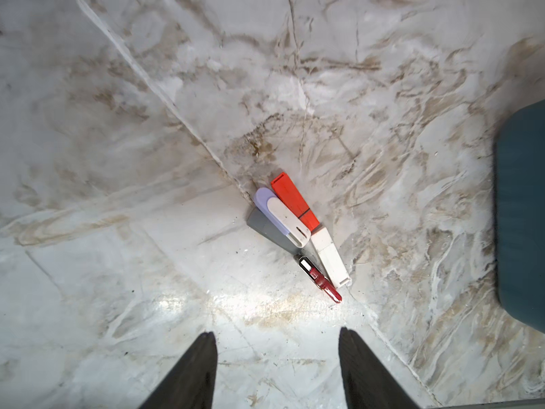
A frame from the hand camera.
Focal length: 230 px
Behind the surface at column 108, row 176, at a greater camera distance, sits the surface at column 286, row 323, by 3cm.
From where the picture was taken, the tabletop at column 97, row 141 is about 18cm away.
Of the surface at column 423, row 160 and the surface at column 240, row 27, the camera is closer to the surface at column 240, row 27.
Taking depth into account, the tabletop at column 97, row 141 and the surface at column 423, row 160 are 29cm apart.
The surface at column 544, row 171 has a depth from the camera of 20cm.
